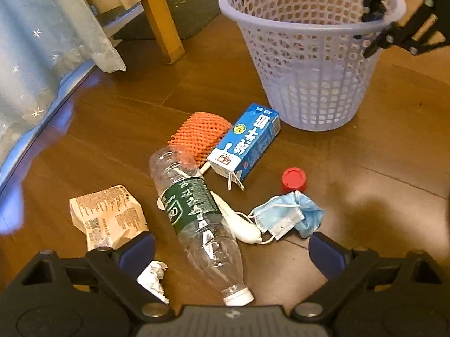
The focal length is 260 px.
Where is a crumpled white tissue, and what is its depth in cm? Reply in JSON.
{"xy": [154, 277], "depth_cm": 29.4}
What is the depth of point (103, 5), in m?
0.45
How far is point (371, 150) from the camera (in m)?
0.36
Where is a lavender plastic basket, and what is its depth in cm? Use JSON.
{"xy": [310, 65], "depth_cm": 27.0}
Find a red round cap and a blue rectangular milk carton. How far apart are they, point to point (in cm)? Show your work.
Red round cap: at (294, 179), depth ≈ 33.9 cm
Blue rectangular milk carton: at (245, 147), depth ≈ 36.1 cm
Difference across the image ≈ 7.7 cm
Depth difference = 36.1 - 33.9 = 2.2 cm
Total distance = √(difference across the image² + depth difference²) = √(7.7² + 2.2²) = 8.0 cm
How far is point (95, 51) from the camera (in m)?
0.49
